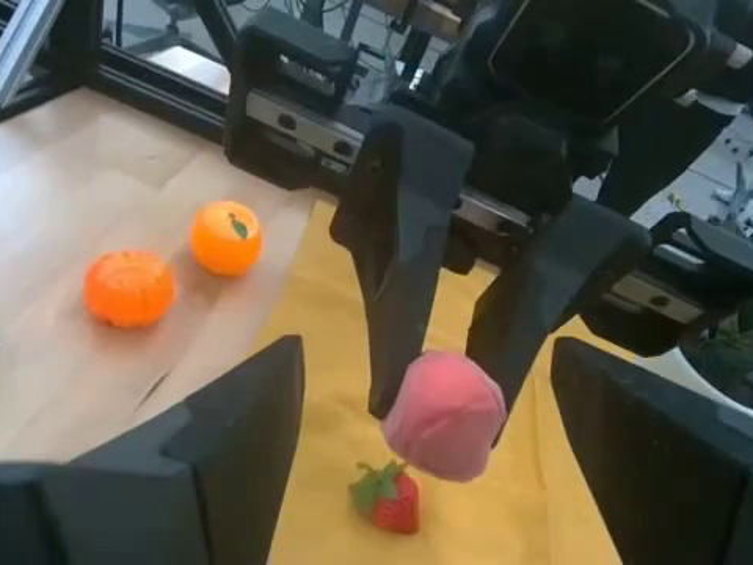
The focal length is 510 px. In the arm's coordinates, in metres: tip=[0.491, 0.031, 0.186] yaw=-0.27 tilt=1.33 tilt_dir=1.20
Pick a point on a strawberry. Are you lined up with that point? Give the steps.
Strawberry: at (391, 496)
Spot straight below the gripper: (384, 421)
Gap right in the image ~ 0.066 m
Gap up in the image ~ 0.079 m, after correcting for the viewing angle (in raw pixels, the point is below the landing spot)
Image right, in the arm's axes = (cos(yaw), sin(yaw)) = (cos(-0.27), sin(-0.27)) = (0.964, -0.267)
Image up, in the arm's axes = (-sin(yaw), cos(yaw)) = (0.267, 0.964)
Move = gap right * image right + gap up * image up = 0.066 * (0.964, -0.267) + 0.079 * (0.267, 0.964) = (0.085, 0.059) m
Goal = tip + move = (0.491, 0.031) + (0.085, 0.059) = (0.576, 0.090) m
Length of the move = sqrt(0.085**2 + 0.059**2) = 0.103 m
Lined up (within 0.02 m)? 0.103 >= 0.02, so no
